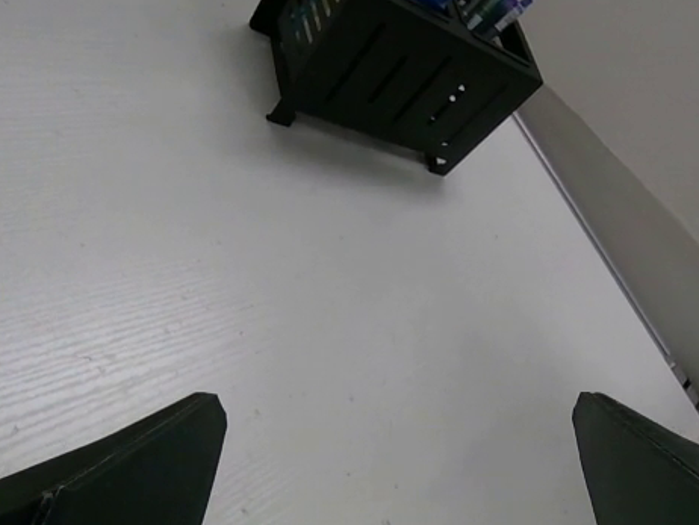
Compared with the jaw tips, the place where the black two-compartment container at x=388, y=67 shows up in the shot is higher.
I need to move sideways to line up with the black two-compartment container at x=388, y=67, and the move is 1.7 cm to the left.
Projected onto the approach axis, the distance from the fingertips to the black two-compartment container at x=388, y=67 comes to 34.8 cm.
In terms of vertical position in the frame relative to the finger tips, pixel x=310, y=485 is further down.
